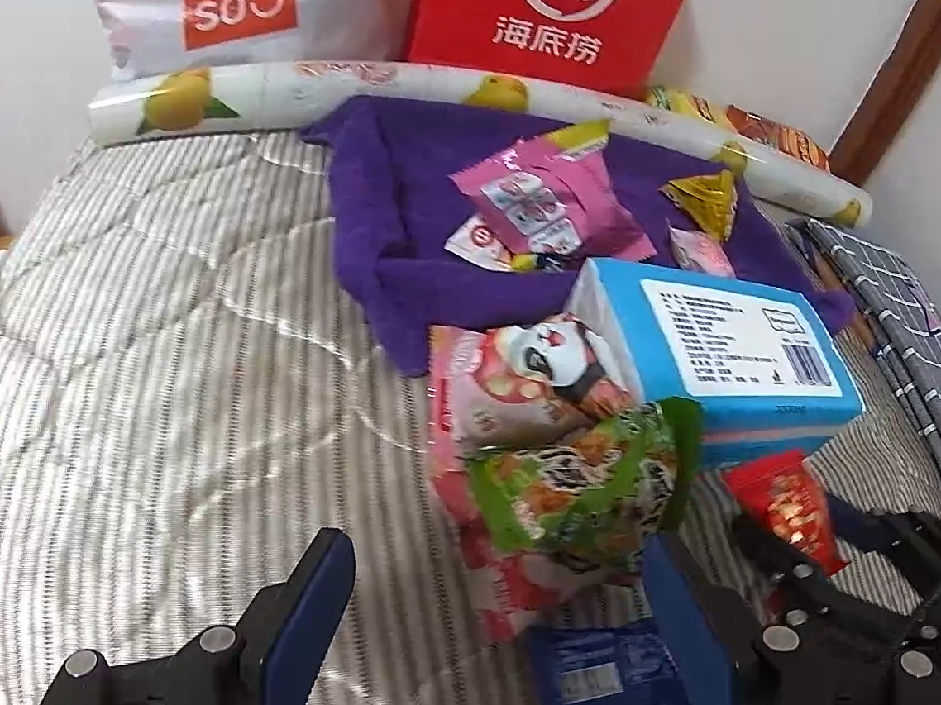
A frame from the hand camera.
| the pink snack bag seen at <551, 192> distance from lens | 25.3 cm. |
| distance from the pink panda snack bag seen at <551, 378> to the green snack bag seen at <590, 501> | 5.6 cm. |
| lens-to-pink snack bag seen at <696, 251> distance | 32.0 cm. |
